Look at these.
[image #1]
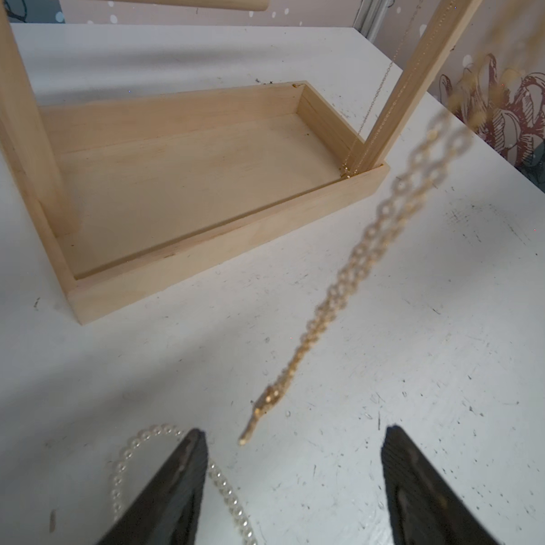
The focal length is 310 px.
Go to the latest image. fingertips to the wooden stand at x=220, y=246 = 155 mm.
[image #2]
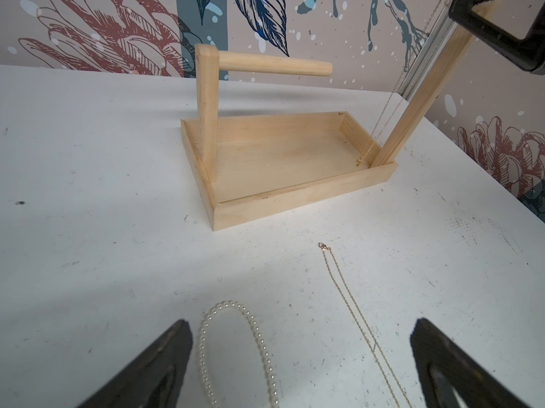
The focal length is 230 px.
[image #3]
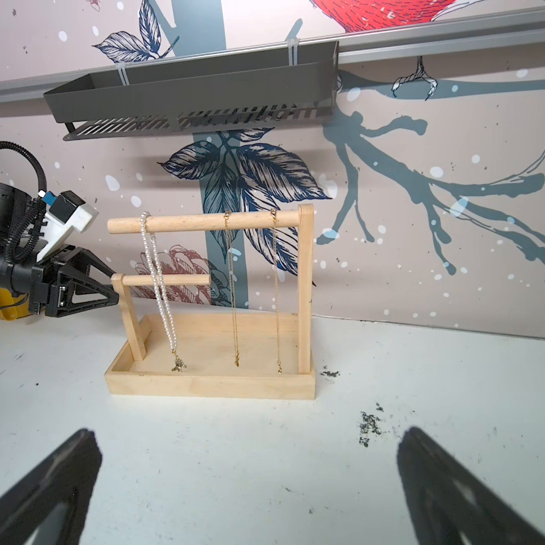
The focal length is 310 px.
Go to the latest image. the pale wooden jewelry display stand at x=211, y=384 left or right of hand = Left.
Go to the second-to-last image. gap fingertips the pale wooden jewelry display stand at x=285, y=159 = 294 mm.
